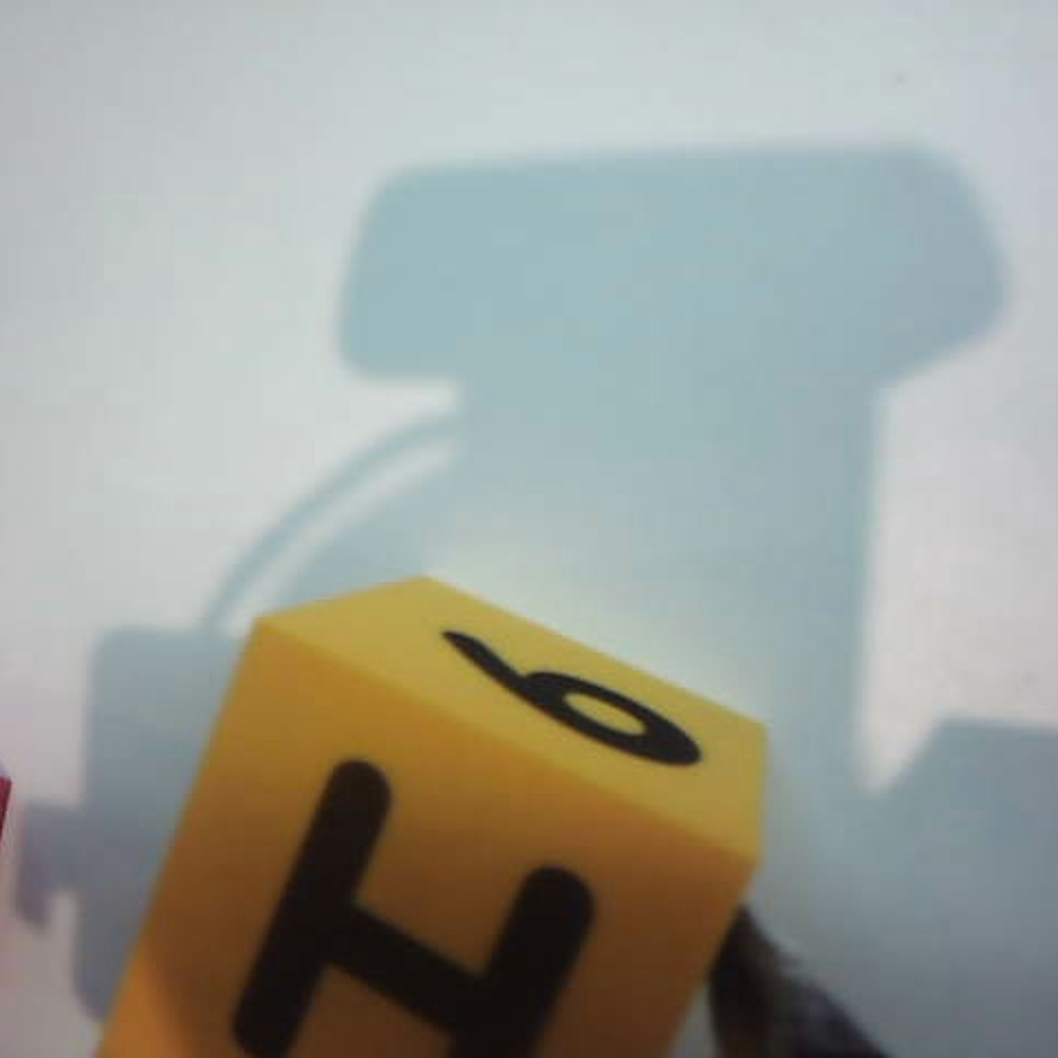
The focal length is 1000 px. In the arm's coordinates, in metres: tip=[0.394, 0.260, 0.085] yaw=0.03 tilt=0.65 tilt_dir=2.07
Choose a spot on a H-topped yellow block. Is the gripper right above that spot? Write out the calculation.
H-topped yellow block: at (468, 838)
Going straight down, the gripper lands at: (339, 915)
Error right in the picture ≈ 0.015 m
Error up in the picture ≈ 0.012 m
Picture right, in the arm's axes = (cos(yaw), sin(yaw)) = (cos(0.03), sin(0.03)) = (1.000, 0.030)
Picture up, in the arm's axes = (-sin(yaw), cos(yaw)) = (-0.030, 1.000)
Move = error right × picture right + error up × picture up = 0.015 × (1.000, 0.030) + 0.012 × (-0.030, 1.000) = (0.015, 0.012) m
New position = tip + move = (0.394, 0.260) + (0.015, 0.012) = (0.409, 0.272) m
Distance to move = √(0.015² + 0.012²) = 0.019 m
Lined up (within 0.02 m)? 0.019 < 0.02, so yes
